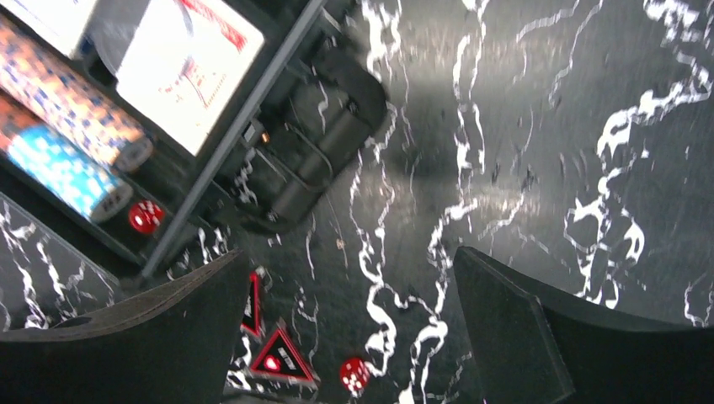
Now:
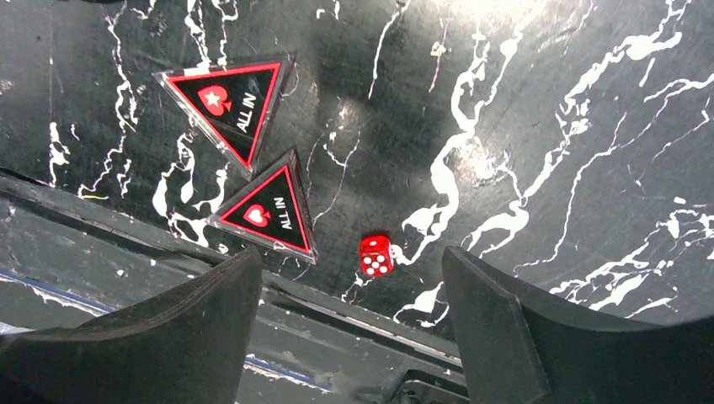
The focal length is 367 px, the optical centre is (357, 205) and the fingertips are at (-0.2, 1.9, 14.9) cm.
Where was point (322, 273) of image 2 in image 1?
[328, 392]
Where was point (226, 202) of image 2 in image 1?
[252, 358]
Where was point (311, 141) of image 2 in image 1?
[289, 310]
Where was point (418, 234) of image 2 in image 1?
[378, 352]
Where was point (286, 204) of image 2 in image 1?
[286, 351]
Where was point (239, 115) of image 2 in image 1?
[243, 307]
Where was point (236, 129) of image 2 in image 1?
[245, 316]
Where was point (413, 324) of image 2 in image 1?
out of view
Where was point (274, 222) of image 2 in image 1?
[283, 364]
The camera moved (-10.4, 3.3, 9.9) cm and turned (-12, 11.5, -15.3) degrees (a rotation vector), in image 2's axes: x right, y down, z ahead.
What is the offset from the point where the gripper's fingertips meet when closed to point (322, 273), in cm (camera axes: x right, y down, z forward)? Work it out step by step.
Match in image 1: (328, 392)
Lens distortion: small
With the camera's turn undone = (328, 392) rotated by (12, -11.5, 15.3) degrees = (220, 287)
Shift in x = 220 - 322 = -102 px
Pixels from centre = 220 - 357 = -137 px
Depth = (focal length * move right - pixels from centre * move ahead) / shift = (367 * (-10.4) - (-137) * 9.9) / (-102) = (-3816.8 - (-1356.3)) / (-102) = -2460.5 / (-102) = 24.1 cm
Right of the camera = (x - centre x) * depth / focal length = (322 - 357) * 24.1 / 367 = -2.3 cm
Down from the camera = (y - centre y) * depth / focal length = (273 - 205) * 24.1 / 367 = 4.5 cm
From the fingertips = (right, down, depth) - fingertips = (-2.3, 4.5, 24.1) - (-0.2, 1.9, 14.9) = (-2.1, 2.6, 9.2) cm
Between the fingers? no
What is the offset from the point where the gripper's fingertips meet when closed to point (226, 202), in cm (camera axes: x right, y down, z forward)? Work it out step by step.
Match in image 1: (252, 358)
Lens distortion: small
With the camera's turn undone = (252, 358) rotated by (12, -11.5, 15.3) degrees = (147, 241)
Shift in x = 147 - 226 = -79 px
Pixels from centre = 147 - 357 = -210 px
Depth = (focal length * move right - pixels from centre * move ahead) / shift = (367 * (-10.4) - (-210) * 9.9) / (-79) = (-3816.8 - (-2079)) / (-79) = -1737.8 / (-79) = 22.0 cm
Right of the camera = (x - centre x) * depth / focal length = (226 - 357) * 22.0 / 367 = -7.9 cm
Down from the camera = (y - centre y) * depth / focal length = (202 - 205) * 22.0 / 367 = -0.2 cm
From the fingertips = (right, down, depth) - fingertips = (-7.9, -0.2, 22.0) - (-0.2, 1.9, 14.9) = (-7.7, -2.1, 7.1) cm
Between the fingers? no
